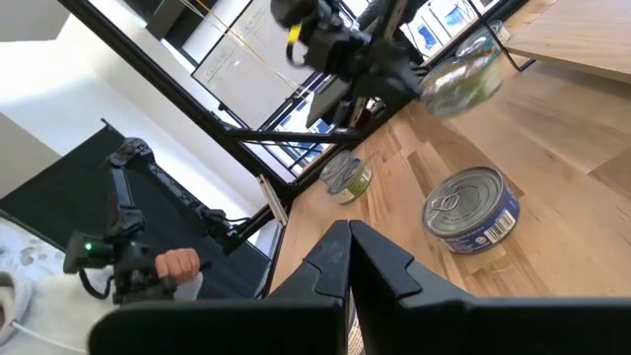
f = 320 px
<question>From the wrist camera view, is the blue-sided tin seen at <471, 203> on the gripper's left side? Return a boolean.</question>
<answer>False</answer>
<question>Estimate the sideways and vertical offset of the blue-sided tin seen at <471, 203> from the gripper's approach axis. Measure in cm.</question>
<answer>Right: 12.7 centimeters and down: 6.9 centimeters.</answer>
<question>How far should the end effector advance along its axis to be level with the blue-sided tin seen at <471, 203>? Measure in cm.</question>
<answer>About 17.3 centimeters.</answer>
